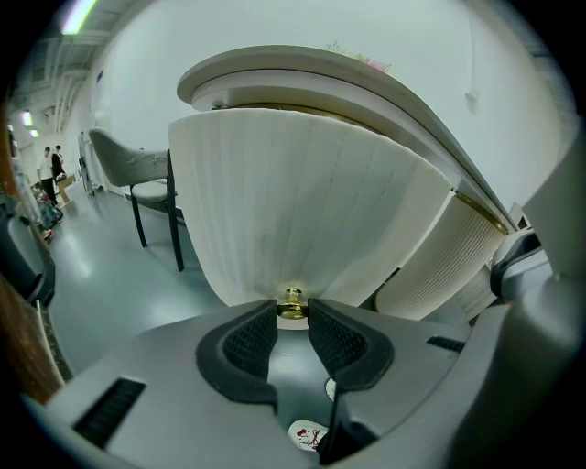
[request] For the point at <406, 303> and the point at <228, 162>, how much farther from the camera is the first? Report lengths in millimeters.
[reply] 430
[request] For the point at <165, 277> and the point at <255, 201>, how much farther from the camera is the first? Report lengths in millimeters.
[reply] 539
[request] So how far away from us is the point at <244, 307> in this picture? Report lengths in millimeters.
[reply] 91
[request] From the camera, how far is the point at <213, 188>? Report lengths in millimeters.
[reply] 81
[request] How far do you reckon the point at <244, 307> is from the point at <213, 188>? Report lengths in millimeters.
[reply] 86
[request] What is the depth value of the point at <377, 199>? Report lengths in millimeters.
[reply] 75
